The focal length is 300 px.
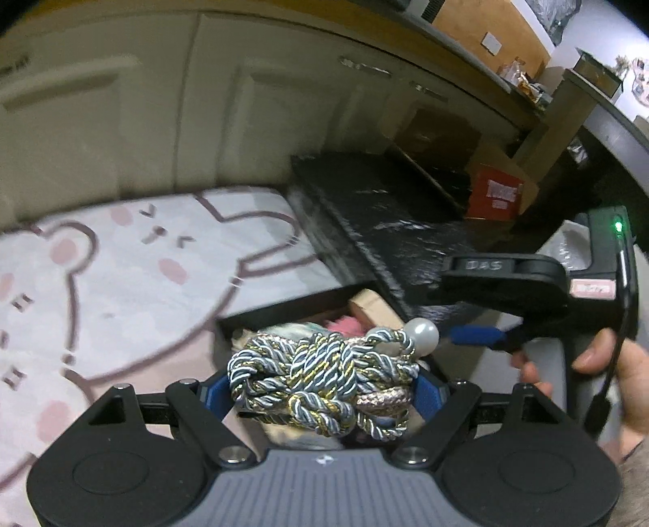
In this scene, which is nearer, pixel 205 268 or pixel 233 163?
pixel 205 268

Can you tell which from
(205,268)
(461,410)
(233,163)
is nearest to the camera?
(461,410)

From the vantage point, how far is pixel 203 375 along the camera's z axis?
0.28 metres

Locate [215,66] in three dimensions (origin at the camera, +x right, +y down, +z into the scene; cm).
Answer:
(-13.9, -29.4, 28.5)

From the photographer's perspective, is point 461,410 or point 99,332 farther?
point 99,332

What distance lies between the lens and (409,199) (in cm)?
46.7

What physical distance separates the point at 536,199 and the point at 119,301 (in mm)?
859

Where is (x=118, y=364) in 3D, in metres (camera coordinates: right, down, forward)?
(-0.207, 0.068, 0.248)

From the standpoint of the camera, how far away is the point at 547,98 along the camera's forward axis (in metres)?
1.11

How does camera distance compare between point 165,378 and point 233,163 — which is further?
point 233,163

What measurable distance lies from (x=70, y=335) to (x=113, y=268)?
104mm

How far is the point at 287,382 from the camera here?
11.7 cm

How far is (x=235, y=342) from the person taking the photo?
27.2cm

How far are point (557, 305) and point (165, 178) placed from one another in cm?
49.2

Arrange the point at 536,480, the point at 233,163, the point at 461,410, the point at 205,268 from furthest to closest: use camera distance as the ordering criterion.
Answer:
the point at 233,163 → the point at 205,268 → the point at 461,410 → the point at 536,480

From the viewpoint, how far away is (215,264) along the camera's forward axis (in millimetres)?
371

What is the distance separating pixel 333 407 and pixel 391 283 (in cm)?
26.4

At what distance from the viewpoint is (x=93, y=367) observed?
0.23m

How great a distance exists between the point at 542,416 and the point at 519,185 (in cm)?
70.5

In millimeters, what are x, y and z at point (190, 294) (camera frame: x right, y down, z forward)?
(-156, -2, 331)

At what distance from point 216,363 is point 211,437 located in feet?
0.74

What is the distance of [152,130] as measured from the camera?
0.32 metres

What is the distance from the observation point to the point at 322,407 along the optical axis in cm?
11.0
